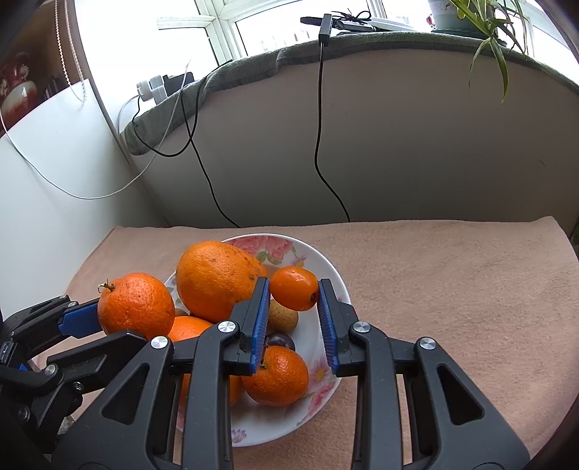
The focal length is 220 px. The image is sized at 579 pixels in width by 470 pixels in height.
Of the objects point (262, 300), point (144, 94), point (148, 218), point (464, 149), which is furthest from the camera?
point (148, 218)

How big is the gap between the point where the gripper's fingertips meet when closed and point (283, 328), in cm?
3.9

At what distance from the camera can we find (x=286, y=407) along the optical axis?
0.10m

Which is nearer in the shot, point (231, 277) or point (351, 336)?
point (351, 336)

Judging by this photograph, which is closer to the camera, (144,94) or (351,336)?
(351,336)

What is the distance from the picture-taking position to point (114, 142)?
0.41m

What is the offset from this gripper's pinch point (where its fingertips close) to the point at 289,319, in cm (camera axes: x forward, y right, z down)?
(1.9, -0.2, 2.8)

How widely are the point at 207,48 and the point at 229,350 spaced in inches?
46.35

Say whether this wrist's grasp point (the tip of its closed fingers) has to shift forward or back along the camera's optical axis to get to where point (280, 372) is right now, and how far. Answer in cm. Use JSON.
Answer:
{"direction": "back", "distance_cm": 3.4}

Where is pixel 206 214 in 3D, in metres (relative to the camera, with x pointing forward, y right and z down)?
(0.496, -0.198, -0.031)

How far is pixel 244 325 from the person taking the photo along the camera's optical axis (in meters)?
0.08

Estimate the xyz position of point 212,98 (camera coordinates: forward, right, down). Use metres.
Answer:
(0.295, -0.124, -0.207)

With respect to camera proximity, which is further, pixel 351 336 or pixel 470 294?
pixel 470 294

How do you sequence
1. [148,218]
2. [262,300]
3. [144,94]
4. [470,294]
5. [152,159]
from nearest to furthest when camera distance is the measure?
[262,300] < [470,294] < [144,94] < [152,159] < [148,218]

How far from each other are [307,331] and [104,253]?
18.15 inches

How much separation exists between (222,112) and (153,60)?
48.6cm

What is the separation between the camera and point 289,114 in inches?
11.48

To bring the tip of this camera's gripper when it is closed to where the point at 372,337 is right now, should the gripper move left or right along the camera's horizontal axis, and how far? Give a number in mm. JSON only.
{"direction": "right", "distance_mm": 29}

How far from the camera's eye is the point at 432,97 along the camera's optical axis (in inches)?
8.43

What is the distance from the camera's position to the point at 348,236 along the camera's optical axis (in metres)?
0.21

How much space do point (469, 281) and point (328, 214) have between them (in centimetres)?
28.2

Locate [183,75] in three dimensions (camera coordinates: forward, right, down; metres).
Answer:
(0.347, -0.227, -0.321)

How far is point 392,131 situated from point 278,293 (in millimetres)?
272

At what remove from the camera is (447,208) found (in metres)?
0.32

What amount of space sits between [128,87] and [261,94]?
46.4 centimetres

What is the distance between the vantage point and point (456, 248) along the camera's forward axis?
162 millimetres

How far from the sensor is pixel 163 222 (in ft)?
1.92
